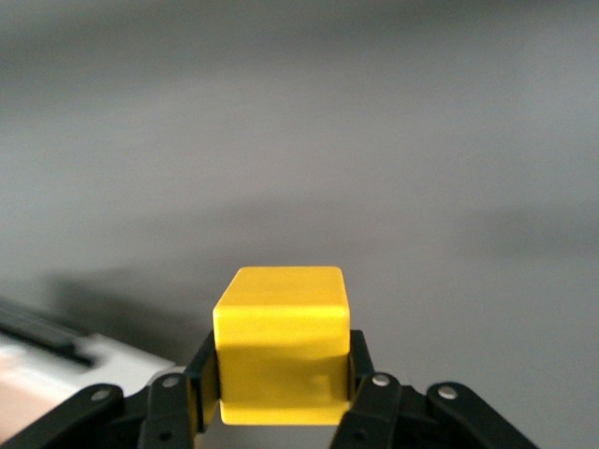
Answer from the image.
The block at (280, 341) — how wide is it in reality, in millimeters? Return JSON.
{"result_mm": 50}
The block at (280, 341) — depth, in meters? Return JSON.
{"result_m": 0.133}
